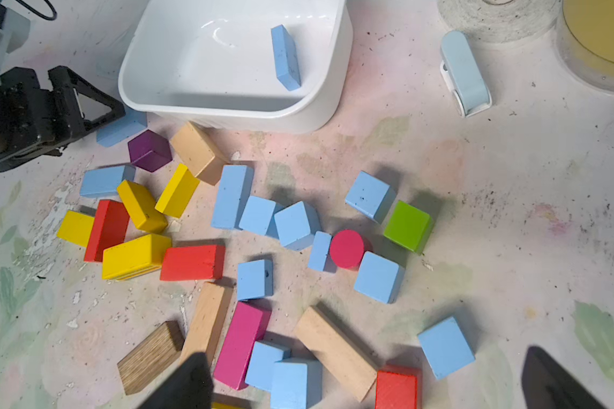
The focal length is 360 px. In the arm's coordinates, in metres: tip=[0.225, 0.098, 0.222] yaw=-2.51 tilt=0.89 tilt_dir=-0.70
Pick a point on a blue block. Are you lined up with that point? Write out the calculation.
Blue block: pixel (443, 343)
Where the gripper would land if lowered vertically: (432, 336)
Gap right in the picture ~ 0.007 m
Gap up in the picture ~ -0.004 m
Picture right, in the arm's axes = (cos(yaw), sin(yaw)) = (cos(-2.51), sin(-2.51)) = (-0.807, -0.590)
Picture up, in the arm's axes = (-sin(yaw), cos(yaw)) = (0.590, -0.807)
Move = gap right * picture right + gap up * picture up = 0.007 * (-0.807, -0.590) + (-0.004) * (0.590, -0.807) = (-0.008, -0.001) m
Target = tip + move = (0.225, 0.098) + (-0.008, -0.001) = (0.217, 0.097) m
Length of the move = sqrt((-0.008)**2 + (-0.001)**2) = 0.008 m
Lined up (within 0.02 m)? 0.008 < 0.02, so yes
